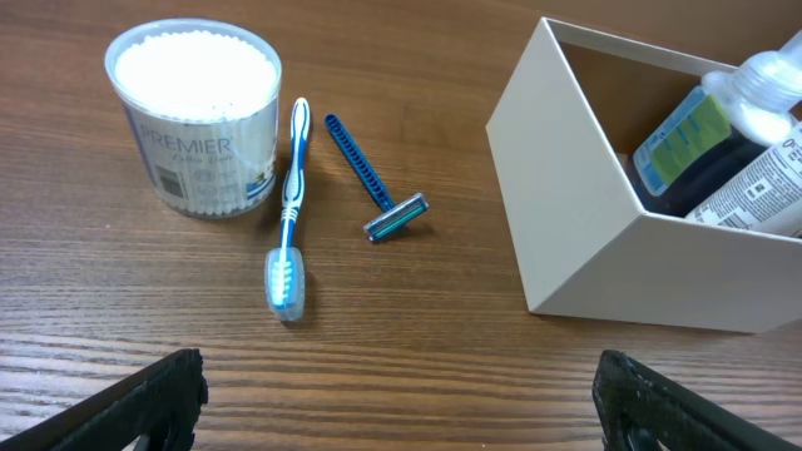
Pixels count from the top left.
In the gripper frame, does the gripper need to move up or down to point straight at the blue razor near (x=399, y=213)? It's down in the gripper's frame.
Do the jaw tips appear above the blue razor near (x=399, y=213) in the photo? No.
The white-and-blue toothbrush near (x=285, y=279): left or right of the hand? Left, that's it.
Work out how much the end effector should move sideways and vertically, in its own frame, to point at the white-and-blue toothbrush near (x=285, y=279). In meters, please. Go 0.059 meters left and 0.044 meters down.
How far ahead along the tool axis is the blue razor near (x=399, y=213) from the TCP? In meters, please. 0.168 meters ahead.
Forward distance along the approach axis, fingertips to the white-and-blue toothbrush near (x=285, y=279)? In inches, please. Around 4.1 inches to go.
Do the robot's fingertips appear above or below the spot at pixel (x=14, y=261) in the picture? In the picture, the robot's fingertips are below the spot at pixel (x=14, y=261).
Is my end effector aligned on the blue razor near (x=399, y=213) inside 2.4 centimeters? no
